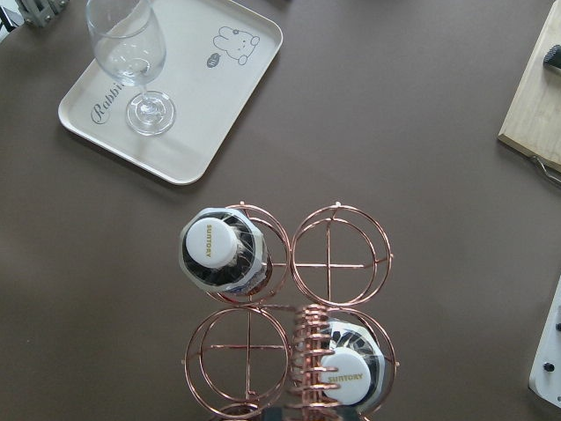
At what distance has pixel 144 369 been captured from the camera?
49.4cm

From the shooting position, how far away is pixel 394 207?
0.596m

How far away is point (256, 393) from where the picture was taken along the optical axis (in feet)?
1.646

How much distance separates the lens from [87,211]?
1.760 ft

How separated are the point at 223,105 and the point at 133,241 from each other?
0.767 feet

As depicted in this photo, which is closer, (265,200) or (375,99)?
(265,200)

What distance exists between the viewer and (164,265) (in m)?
0.531

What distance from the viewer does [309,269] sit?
55.5cm

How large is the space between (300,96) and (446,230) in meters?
0.294

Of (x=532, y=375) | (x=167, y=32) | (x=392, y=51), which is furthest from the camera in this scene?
(x=392, y=51)

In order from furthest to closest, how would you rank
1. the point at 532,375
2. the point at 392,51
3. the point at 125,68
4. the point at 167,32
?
the point at 392,51
the point at 167,32
the point at 532,375
the point at 125,68

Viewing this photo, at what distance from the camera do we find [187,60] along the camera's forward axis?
61.7 cm

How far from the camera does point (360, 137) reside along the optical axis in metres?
0.621

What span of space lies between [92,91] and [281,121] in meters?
0.273

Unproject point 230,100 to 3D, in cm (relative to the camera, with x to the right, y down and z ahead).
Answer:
(-7.4, -16.2, 60.7)

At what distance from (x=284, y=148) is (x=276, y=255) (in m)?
0.159

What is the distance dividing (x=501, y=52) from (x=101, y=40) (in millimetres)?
638

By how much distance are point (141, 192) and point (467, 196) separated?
0.473 m

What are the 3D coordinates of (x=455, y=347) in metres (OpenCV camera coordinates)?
(0.236, 0.185, 0.550)

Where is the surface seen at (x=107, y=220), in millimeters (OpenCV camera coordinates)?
(-227, 13, 537)

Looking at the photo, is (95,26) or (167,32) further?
(167,32)

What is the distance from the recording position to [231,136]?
594 mm

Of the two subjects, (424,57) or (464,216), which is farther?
(424,57)
